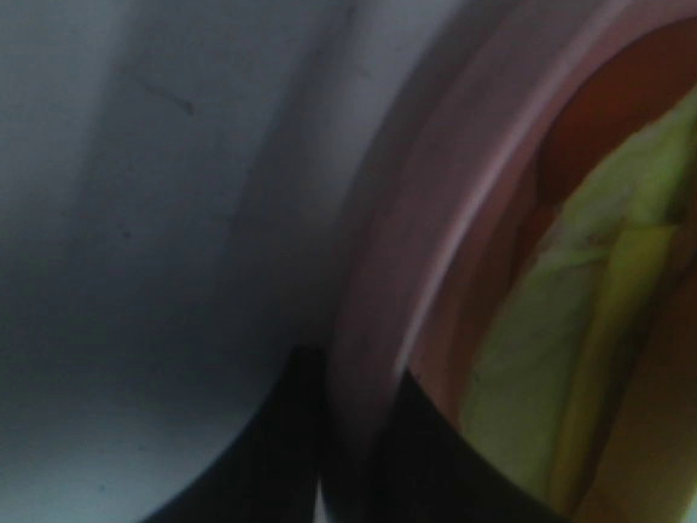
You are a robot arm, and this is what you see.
depth of the spot at pixel column 10, row 325
Measure in centimeters. No need to be exact.

around 9 centimeters

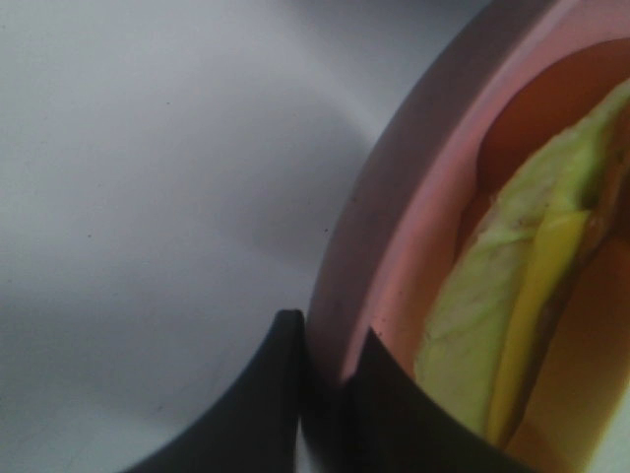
depth of the spot at pixel column 32, row 275
Measure in centimeters. No need to be exact.

around 20 centimeters

